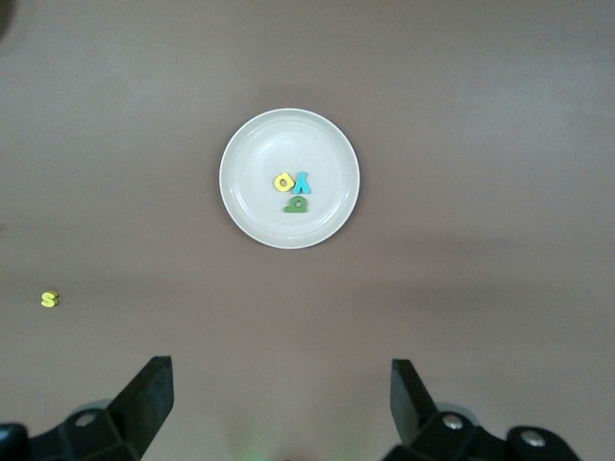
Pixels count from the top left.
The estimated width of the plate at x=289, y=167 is 19.7cm.
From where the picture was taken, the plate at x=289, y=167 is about 54.0cm away.
